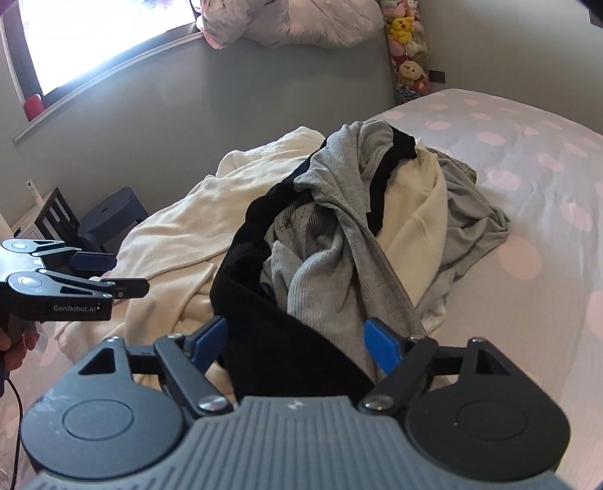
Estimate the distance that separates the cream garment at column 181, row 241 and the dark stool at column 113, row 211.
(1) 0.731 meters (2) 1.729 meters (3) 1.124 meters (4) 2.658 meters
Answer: (1) 0.731 meters
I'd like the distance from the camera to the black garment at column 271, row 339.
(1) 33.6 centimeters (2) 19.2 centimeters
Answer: (2) 19.2 centimeters
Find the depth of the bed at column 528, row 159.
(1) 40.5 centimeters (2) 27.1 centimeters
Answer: (1) 40.5 centimeters
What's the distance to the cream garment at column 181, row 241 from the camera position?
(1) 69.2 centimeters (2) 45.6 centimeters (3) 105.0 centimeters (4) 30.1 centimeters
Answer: (4) 30.1 centimeters
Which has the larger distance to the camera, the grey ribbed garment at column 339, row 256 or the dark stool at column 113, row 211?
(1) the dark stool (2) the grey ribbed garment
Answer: (1) the dark stool
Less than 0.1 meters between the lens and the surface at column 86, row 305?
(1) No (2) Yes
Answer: (1) No
